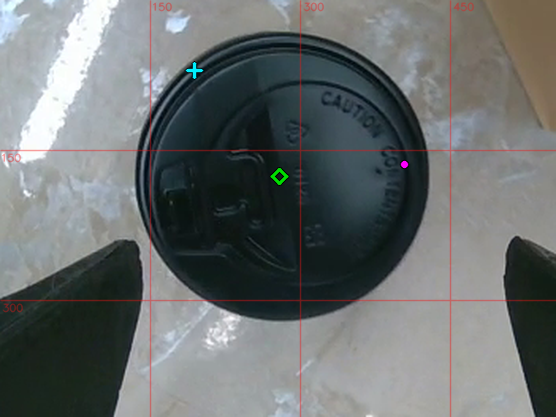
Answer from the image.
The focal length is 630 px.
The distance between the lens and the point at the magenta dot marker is 0.18 metres.
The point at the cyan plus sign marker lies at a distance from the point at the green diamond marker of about 0.04 metres.
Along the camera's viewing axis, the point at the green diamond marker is 0.18 metres out.
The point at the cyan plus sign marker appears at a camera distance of 0.18 metres.
